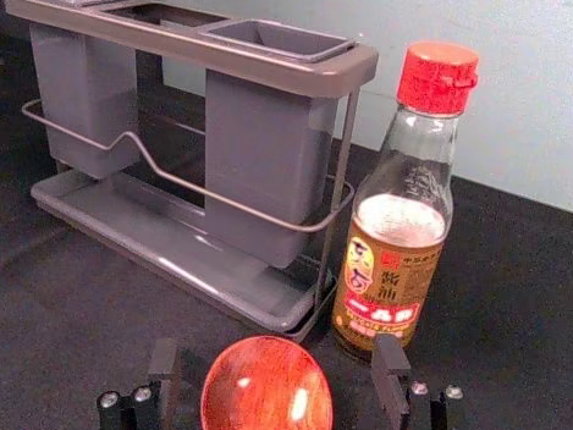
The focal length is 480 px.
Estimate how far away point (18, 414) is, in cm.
23.5
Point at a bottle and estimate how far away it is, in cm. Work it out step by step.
Pixel: (403, 207)
Edges: (359, 189), (451, 212)
Apparent span = √((451 − 359)² + (212 − 189)²) = 95 px
Physical span ≈ 4.4 cm
Depth = focal length × physical span ÷ apparent span = 480 × 4.4 ÷ 95 = 22.2 cm
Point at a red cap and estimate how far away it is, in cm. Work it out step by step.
Pixel: (437, 72)
Edges: (403, 70), (474, 86)
Apparent span = √((474 − 403)² + (86 − 70)²) = 73 px
Physical span ≈ 2.8 cm
Depth = focal length × physical span ÷ apparent span = 480 × 2.8 ÷ 73 = 18.4 cm
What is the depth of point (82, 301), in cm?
29.6
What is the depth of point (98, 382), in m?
0.25
